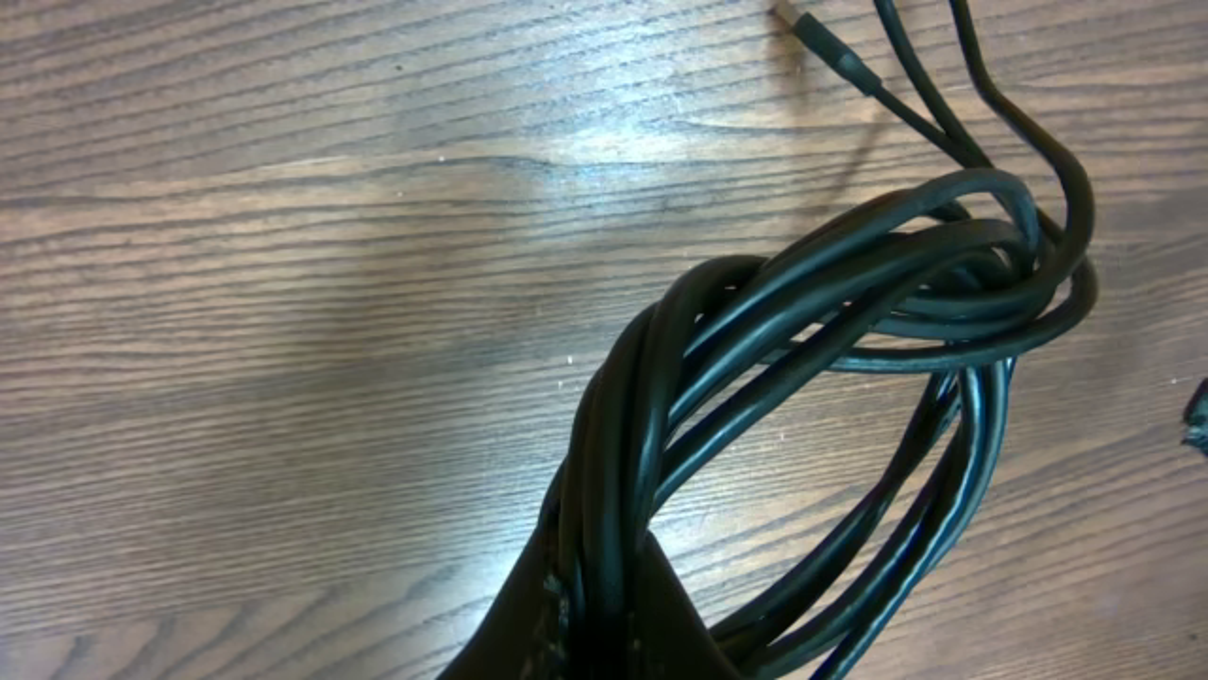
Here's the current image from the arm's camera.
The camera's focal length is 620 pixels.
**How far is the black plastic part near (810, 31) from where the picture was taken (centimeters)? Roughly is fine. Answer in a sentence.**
The black plastic part near (810, 31) has a depth from the camera of 22 centimeters.

